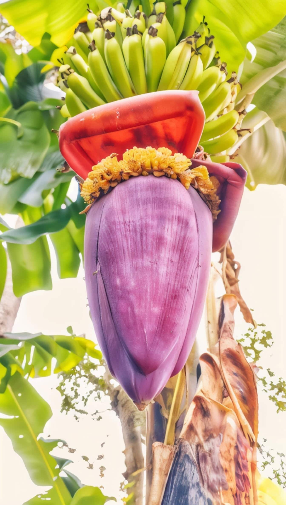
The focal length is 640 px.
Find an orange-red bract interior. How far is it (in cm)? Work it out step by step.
Position in the image: (133, 127)
Edge pixels: (59, 144), (203, 112)
Size in pixels = sqrt((203 - 59)^2 + (144 - 112)^2) = 148 px
True size: about 19.5 cm
Distance = focal length * true size / size in pixels = 640 * 19.5 / 148 = 84.3 cm
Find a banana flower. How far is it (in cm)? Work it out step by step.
Position in the image: (148, 237)
Edge pixels: (148, 95), (148, 401)
Size in pixels = 401 - 95 = 306 px
True size: about 37.8 cm
Distance = focal length * true size / size in pixels = 640 * 37.8 / 306 = 79.1 cm
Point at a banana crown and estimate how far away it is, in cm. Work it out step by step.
Position in the image: (152, 66)
Edge pixels: (71, 39), (244, 112)
Size in pixels = sqrt((244 - 71)^2 + (112 - 39)^2) = 188 px
True size: about 27.8 cm
Distance = focal length * true size / size in pixels = 640 * 27.8 / 188 = 94.6 cm
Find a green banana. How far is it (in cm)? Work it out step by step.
Position in the image: (135, 59)
Edge pixels: (129, 27), (140, 93)
Size in pixels = sqrt((140 - 129)^2 + (93 - 27)^2) = 67 px
True size: about 9.4 cm
Distance = focal length * true size / size in pixels = 640 * 9.4 / 67 = 89.8 cm
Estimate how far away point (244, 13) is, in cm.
97.0
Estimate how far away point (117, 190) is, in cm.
82.6
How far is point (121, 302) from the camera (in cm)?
75.8
